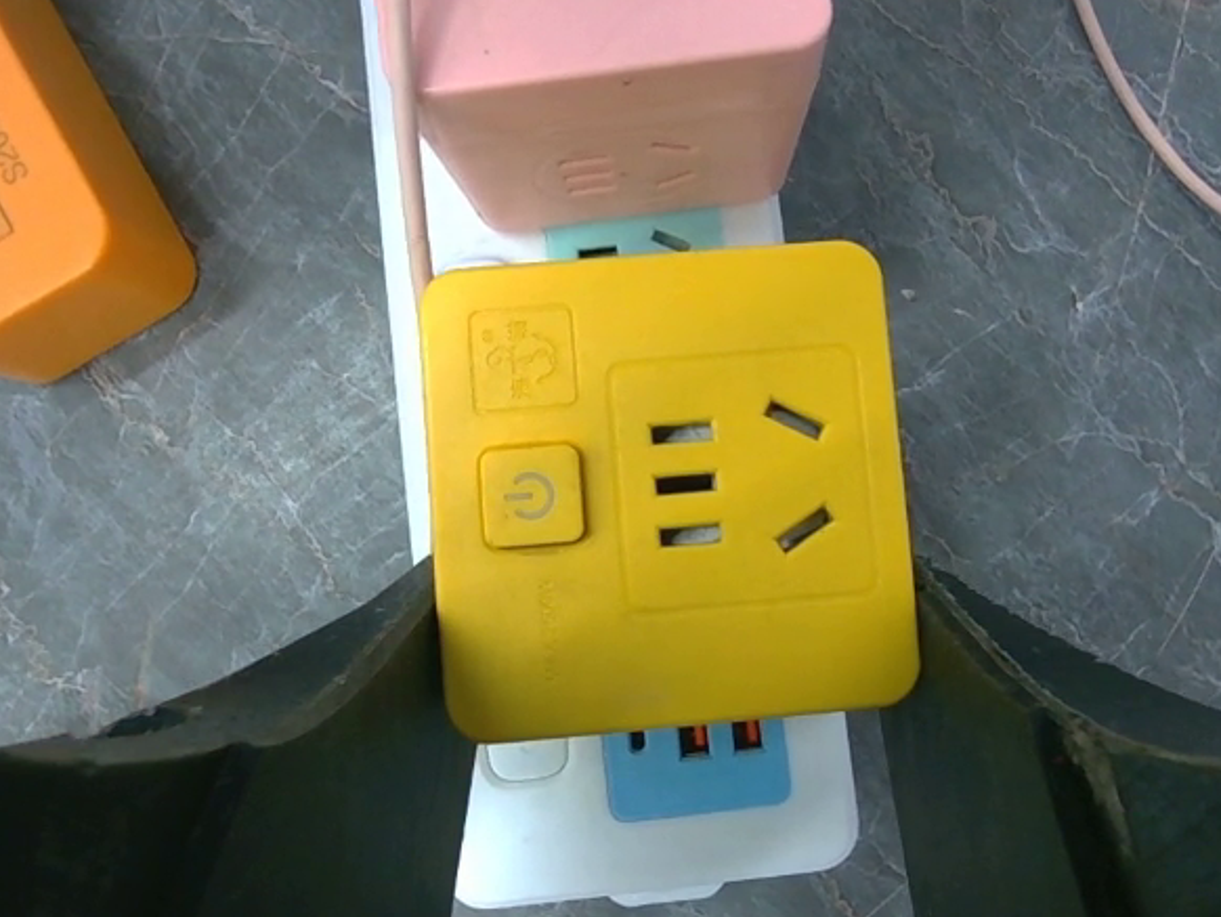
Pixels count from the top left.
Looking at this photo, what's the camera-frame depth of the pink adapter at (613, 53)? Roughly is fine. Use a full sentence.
The distance between the lens and the pink adapter at (613, 53) is 0.11 m.
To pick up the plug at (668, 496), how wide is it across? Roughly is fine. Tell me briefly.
The plug at (668, 496) has a width of 0.06 m.
